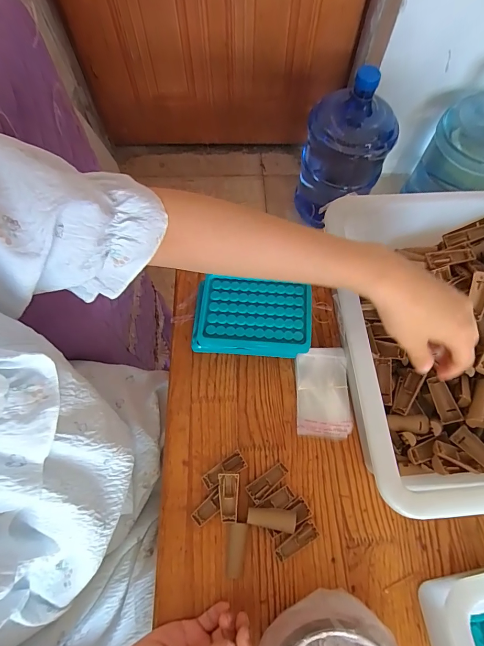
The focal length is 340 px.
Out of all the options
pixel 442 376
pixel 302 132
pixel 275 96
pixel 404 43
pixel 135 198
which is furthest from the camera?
pixel 302 132

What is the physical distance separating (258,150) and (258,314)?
1.076 metres

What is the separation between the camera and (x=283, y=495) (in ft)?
1.181

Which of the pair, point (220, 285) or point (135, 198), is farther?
point (220, 285)

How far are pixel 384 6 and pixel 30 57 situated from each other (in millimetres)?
912

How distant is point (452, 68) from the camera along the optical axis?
90.8 cm

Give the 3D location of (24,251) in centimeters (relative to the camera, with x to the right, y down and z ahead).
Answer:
(-13.1, -4.2, 21.8)

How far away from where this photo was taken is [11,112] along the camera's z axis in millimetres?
301

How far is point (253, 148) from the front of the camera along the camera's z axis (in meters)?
1.295

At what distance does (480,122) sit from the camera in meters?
0.895

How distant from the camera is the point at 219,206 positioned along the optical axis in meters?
0.293

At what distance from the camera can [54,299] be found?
1.229ft

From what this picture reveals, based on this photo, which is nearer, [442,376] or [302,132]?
[442,376]

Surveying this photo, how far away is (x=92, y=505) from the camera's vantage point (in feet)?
0.977

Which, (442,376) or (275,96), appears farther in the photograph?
(275,96)

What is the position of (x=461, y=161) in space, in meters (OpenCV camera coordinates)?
(0.596, -0.432, 0.917)

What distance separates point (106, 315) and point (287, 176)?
1.011 meters

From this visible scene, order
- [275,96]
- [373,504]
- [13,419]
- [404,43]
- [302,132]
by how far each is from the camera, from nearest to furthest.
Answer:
[13,419] < [373,504] < [404,43] < [275,96] < [302,132]

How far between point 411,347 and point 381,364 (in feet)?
0.232

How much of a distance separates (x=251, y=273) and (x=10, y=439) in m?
0.220

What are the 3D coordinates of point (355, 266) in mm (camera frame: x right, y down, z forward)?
(88, -42, 260)

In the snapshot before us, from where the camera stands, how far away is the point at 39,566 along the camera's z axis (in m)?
0.309

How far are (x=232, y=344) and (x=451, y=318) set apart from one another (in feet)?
0.757
